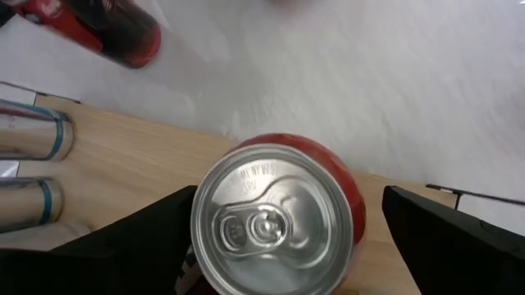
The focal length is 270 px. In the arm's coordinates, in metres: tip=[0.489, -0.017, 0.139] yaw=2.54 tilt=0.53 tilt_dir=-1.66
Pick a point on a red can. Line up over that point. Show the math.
Red can: at (275, 217)
Spot straight below the gripper: (289, 196)
Offset right in the image: about 0.002 m
Offset up in the image: about -0.005 m
Image right, in the arm's axes = (cos(yaw), sin(yaw)) = (cos(2.54), sin(2.54)) = (-0.824, 0.566)
Image up, in the arm's axes = (-sin(yaw), cos(yaw)) = (-0.566, -0.824)
Move = offset right * image right + offset up * image up = 0.002 * (-0.824, 0.566) + (-0.005) * (-0.566, -0.824) = (0.001, 0.005) m
Target = tip + move = (0.489, -0.017) + (0.001, 0.005) = (0.490, -0.012) m
Length of the move = sqrt(0.001^2 + 0.005^2) = 0.005 m
Lined up already (within 0.02 m)? 0.005 < 0.02, so yes
